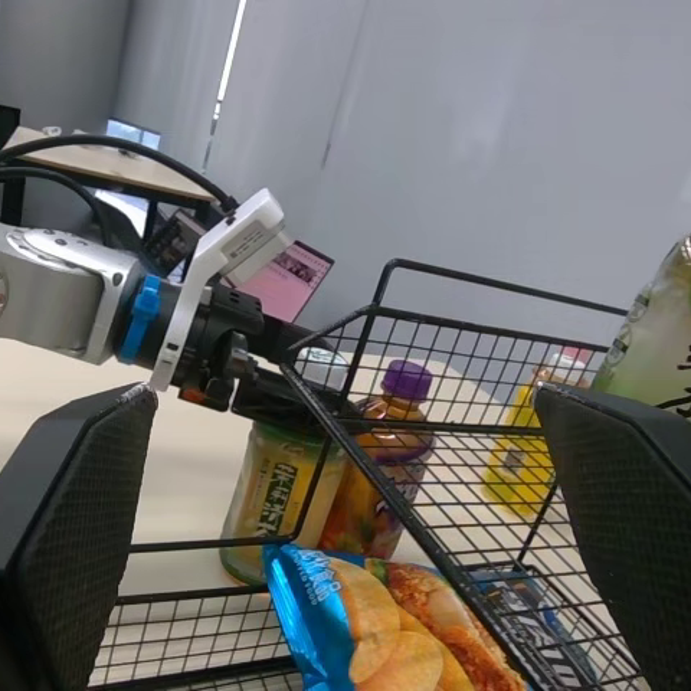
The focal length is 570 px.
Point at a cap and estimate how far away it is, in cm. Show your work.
Position in the image: (406, 380)
Endpoints: (386, 373), (430, 388)
Span in pixels = √((430 − 386)² + (388 − 373)²) = 46 px
True span ≈ 3.1 cm
Distance from the camera = focal length × true span / span in pixels = 570 × 3.1 / 46 = 38.4 cm
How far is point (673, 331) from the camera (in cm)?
20.9
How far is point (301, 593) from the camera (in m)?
0.259
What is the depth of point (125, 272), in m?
0.281
